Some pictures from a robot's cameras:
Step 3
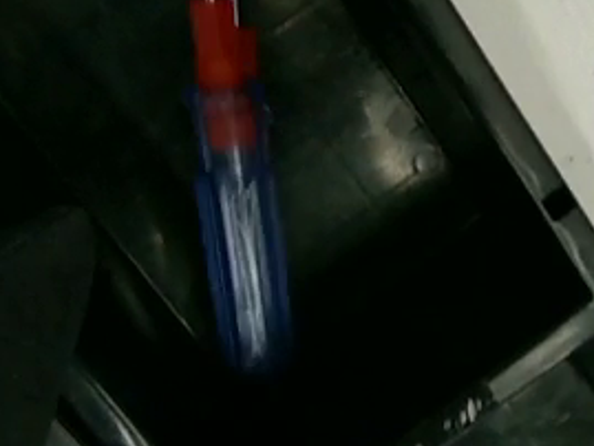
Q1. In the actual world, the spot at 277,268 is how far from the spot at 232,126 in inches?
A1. 1.5 inches

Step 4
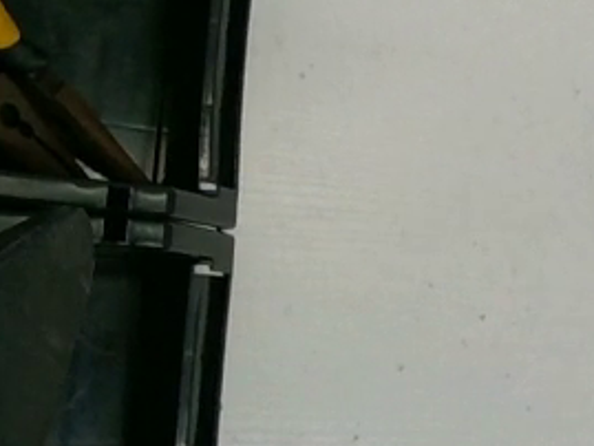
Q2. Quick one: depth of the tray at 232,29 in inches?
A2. 13.2 inches

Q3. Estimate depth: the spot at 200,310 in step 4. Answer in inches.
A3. 12.3 inches

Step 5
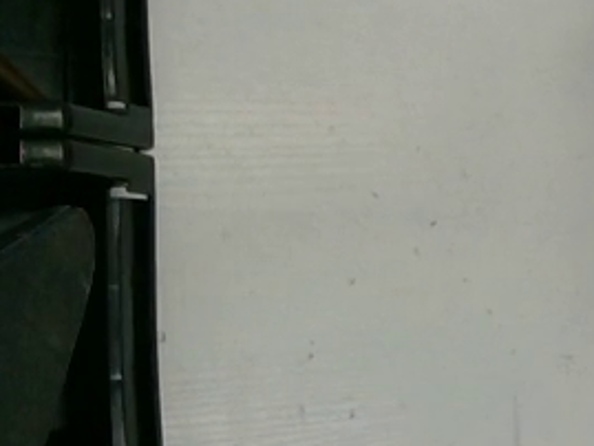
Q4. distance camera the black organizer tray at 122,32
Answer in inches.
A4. 12.0 inches

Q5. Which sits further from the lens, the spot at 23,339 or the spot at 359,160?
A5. the spot at 359,160

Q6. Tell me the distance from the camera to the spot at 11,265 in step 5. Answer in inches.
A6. 4.9 inches

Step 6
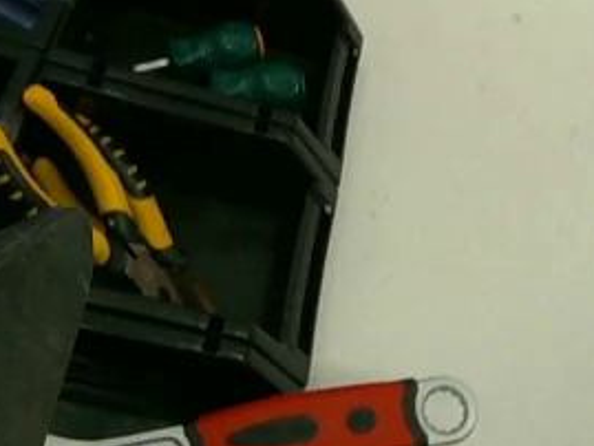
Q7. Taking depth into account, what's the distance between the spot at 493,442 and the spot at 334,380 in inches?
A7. 3.8 inches

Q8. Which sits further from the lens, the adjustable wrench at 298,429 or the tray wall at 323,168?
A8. the tray wall

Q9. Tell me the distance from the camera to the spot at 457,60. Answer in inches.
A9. 24.1 inches

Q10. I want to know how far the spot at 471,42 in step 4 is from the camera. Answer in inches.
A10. 16.4 inches

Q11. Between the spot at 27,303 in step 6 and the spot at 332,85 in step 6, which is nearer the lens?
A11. the spot at 27,303 in step 6

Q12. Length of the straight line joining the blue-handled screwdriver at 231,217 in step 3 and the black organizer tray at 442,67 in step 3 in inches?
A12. 2.9 inches

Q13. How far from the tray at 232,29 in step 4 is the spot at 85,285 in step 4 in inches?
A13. 7.8 inches

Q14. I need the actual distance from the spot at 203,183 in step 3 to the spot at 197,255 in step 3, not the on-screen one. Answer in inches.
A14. 1.6 inches

